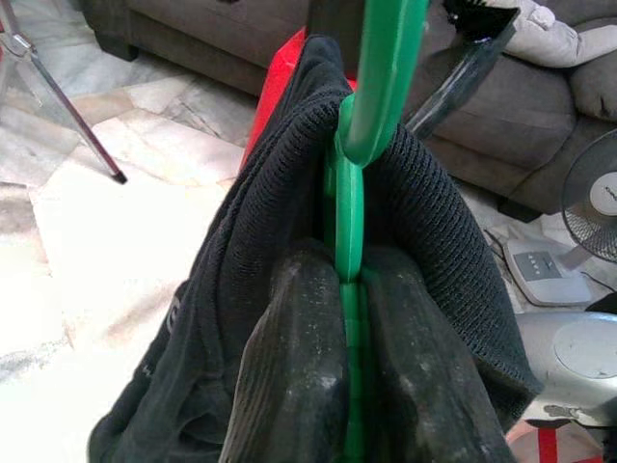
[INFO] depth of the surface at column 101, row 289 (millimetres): 888
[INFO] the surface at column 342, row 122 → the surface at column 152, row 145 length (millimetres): 1251
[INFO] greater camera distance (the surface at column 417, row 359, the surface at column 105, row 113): surface at column 105, row 113
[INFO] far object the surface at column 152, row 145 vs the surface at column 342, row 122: surface at column 152, row 145
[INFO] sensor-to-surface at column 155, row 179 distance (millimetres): 1116
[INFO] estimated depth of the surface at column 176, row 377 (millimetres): 140
